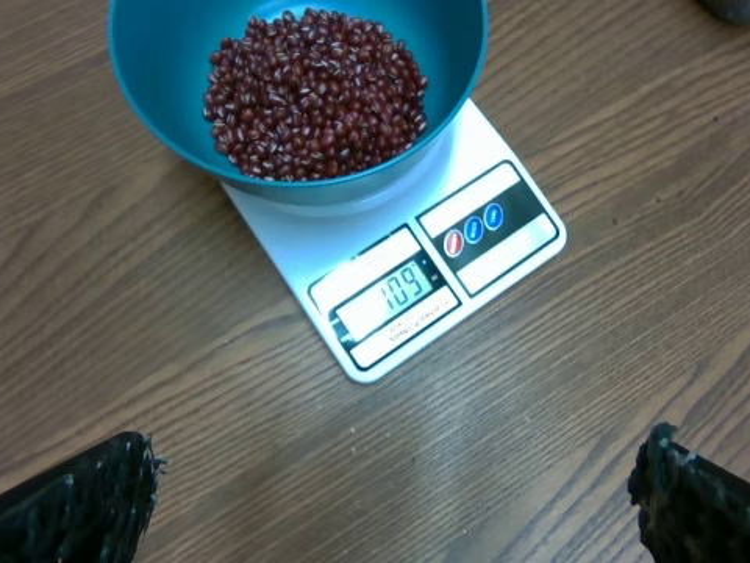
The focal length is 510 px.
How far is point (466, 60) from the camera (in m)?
0.243
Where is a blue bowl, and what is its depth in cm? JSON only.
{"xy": [166, 32], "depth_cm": 24.7}
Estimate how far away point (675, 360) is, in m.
0.297
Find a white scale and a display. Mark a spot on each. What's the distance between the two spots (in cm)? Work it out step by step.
White scale: pixel (394, 260), depth ≈ 28.3 cm
Display: pixel (391, 296), depth ≈ 28.0 cm
Difference across the image ≈ 2.0 cm
Depth difference = 28.3 - 28.0 = 0.3 cm
Total distance = √(difference across the image² + depth difference²) = √(2.0² + 0.3²) = 2.0 cm
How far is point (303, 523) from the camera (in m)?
0.267
